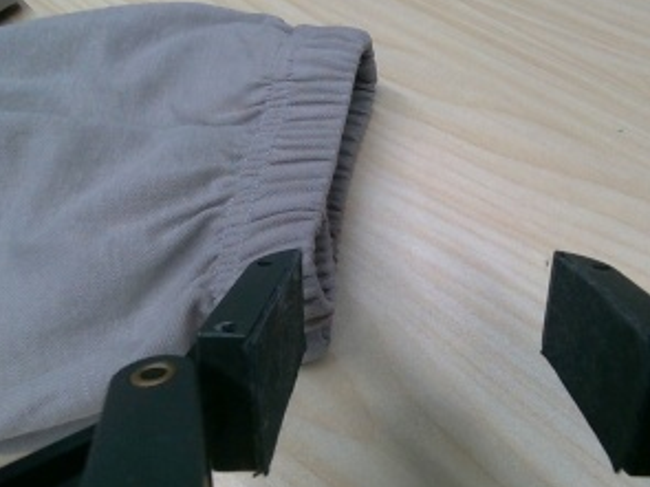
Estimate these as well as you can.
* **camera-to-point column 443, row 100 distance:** 19 centimetres
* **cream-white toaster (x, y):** cream-white toaster not visible
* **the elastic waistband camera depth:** 14 centimetres
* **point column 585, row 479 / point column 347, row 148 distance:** 13 centimetres
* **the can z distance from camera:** not in view
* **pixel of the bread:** can't see any bread
